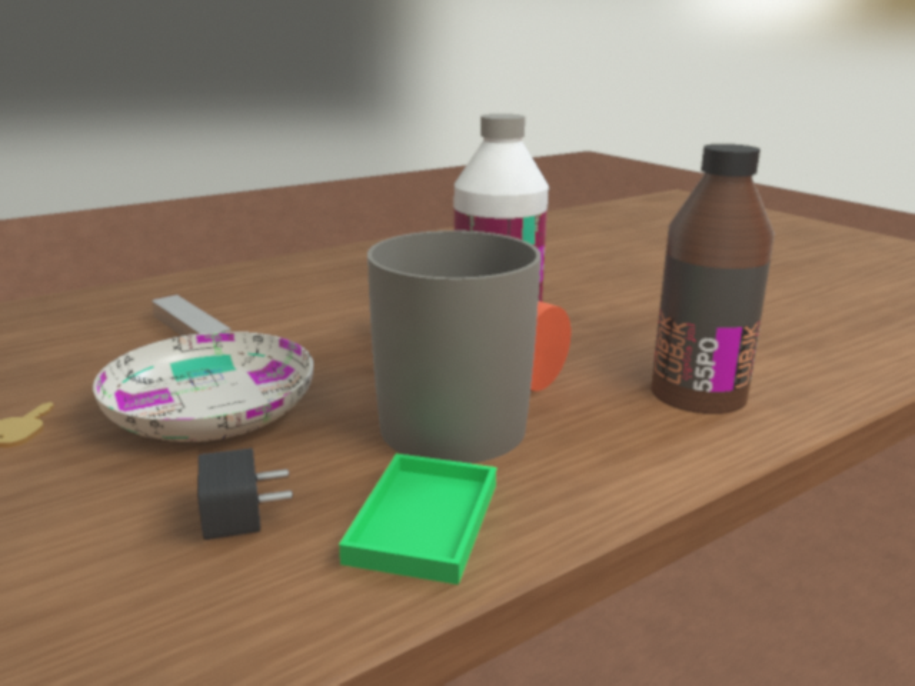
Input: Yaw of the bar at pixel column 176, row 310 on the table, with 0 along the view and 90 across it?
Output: About 40°
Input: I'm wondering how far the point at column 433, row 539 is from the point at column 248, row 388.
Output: About 18.5 centimetres
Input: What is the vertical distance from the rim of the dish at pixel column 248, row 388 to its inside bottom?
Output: About 1.9 centimetres
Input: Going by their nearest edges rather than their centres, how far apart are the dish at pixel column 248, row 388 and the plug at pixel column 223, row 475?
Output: About 3.6 centimetres
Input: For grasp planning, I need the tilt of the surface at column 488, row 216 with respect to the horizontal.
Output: About 89°
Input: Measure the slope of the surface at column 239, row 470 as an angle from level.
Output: About 0°
